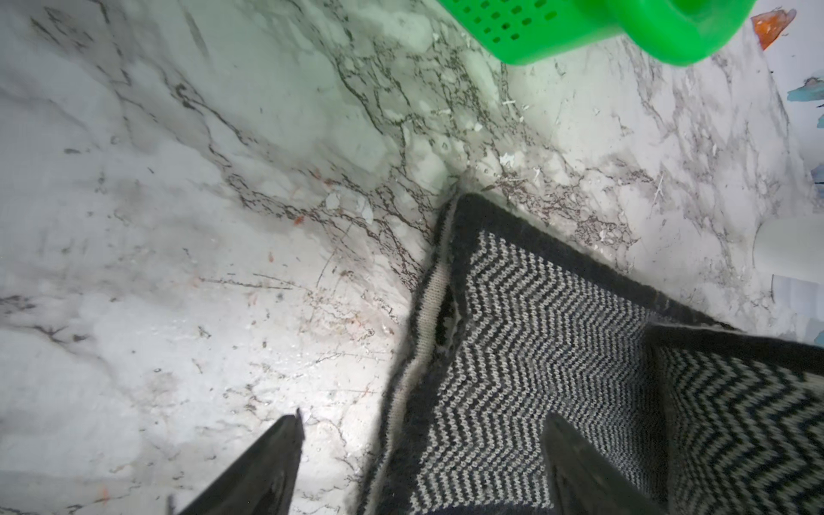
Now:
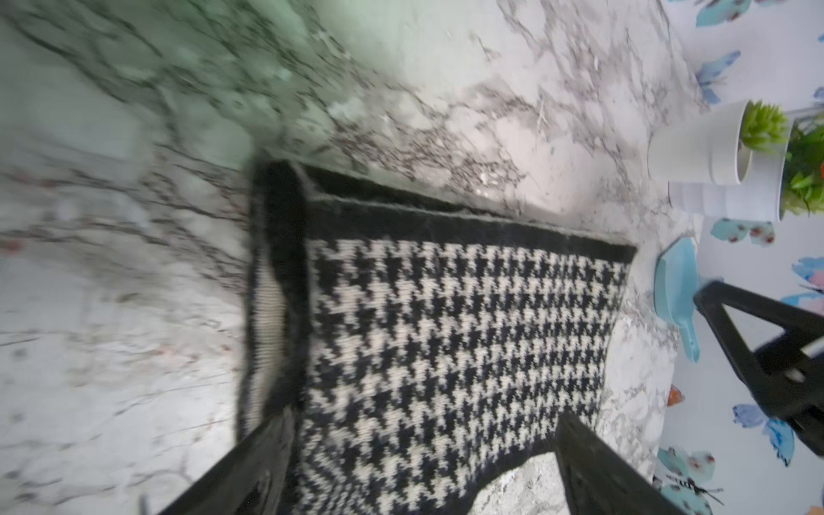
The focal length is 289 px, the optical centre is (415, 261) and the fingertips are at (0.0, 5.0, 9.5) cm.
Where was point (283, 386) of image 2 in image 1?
[425, 377]
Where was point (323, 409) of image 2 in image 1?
[452, 406]
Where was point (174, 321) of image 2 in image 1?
[367, 299]
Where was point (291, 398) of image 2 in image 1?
[433, 391]
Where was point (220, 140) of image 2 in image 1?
[428, 169]
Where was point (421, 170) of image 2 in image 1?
[555, 218]
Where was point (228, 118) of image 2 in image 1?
[436, 154]
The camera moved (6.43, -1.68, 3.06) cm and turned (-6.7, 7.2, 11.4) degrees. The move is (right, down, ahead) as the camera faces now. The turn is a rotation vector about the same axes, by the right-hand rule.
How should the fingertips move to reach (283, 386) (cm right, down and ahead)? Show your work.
In image 1: (425, 377)
Lens distortion: small
With the camera's turn undone = (425, 377) rotated by (6.7, -7.2, -11.4) degrees = (408, 339)
Parallax in x = 408 - 283 = 125 px
Pixels from centre = 408 - 415 = -7 px
Depth = (focal length · move right - pixels from centre · move ahead) / parallax = (289 · 6.43 - (-7) · 3.06) / 125 = (1858.27 - (-21.42)) / 125 = 1879.69 / 125 = 15.0 cm
Right of the camera ≈ -6.9 cm
Down from the camera ≈ 6.1 cm
Offset = (right, down, depth) - fingertips = (-6.9, 6.1, 15.0) - (0.0, 5.0, 9.5) = (-6.9, 1.1, 5.5) cm
Between the fingers? no
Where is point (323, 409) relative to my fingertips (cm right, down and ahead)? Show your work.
In image 1: (452, 406)
Lens distortion: small
With the camera's turn undone = (452, 406) rotated by (6.7, -7.2, -11.4) degrees = (438, 359)
Parallax in x = 438 - 323 = 115 px
Pixels from centre = 438 - 415 = 23 px
Depth = (focal length · move right - pixels from centre · move ahead) / parallax = (289 · 6.43 - 23 · 3.06) / 115 = (1858.27 - 70.38) / 115 = 1787.89 / 115 = 15.5 cm
Right of the camera ≈ -5.0 cm
Down from the camera ≈ 7.5 cm
Offset = (right, down, depth) - fingertips = (-5.0, 7.5, 15.5) - (0.0, 5.0, 9.5) = (-5.0, 2.5, 6.0) cm
Between the fingers? no
